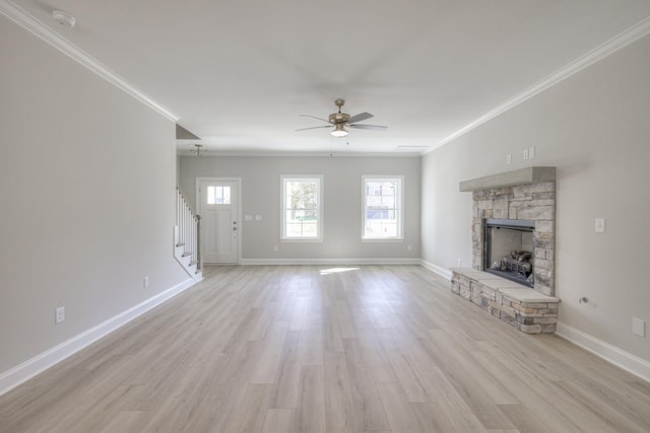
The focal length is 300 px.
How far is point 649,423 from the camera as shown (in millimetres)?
1838

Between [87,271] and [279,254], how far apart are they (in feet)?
15.6

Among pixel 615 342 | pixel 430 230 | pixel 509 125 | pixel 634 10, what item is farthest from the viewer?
pixel 430 230

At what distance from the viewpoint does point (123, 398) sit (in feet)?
6.82

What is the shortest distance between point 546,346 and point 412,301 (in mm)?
1702

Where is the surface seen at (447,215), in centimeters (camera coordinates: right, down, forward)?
(246, -2, 601)

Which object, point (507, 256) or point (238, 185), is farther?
point (238, 185)

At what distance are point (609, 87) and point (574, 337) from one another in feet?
7.79

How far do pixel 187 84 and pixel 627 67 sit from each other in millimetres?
4253

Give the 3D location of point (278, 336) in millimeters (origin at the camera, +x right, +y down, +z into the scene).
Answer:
(-482, 1251, 3125)

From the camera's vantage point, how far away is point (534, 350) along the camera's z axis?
280 cm

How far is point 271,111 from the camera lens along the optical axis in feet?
14.2

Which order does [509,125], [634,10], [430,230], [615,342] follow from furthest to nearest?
1. [430,230]
2. [509,125]
3. [615,342]
4. [634,10]

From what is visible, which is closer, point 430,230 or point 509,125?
point 509,125

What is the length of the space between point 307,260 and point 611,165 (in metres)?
5.94

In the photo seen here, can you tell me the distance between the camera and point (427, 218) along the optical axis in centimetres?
714

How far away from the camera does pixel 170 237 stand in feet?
15.0

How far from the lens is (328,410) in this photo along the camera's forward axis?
1949 mm

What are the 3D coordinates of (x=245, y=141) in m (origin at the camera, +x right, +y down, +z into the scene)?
(-1.68, -1.58, 6.29)

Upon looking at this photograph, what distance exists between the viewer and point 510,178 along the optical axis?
3627 millimetres

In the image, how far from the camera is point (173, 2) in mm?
2113

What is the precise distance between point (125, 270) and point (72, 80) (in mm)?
2028
